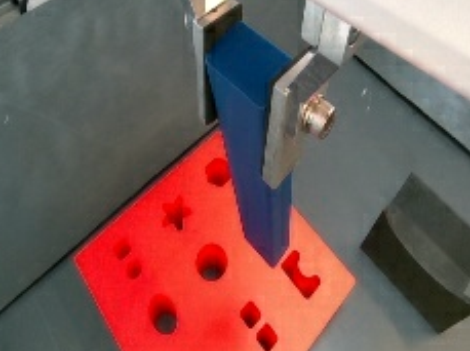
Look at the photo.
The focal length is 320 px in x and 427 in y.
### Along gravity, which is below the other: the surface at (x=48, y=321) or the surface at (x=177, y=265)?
The surface at (x=48, y=321)

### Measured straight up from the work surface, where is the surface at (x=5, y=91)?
12.5cm

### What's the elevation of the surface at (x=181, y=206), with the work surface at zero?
3.9cm

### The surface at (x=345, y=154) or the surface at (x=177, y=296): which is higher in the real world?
The surface at (x=177, y=296)

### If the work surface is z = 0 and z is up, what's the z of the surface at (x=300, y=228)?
4.9cm

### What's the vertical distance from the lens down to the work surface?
38.5cm

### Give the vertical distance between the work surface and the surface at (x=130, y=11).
12.9cm

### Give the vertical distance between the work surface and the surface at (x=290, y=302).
4.9cm

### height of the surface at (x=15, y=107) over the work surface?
11.2cm

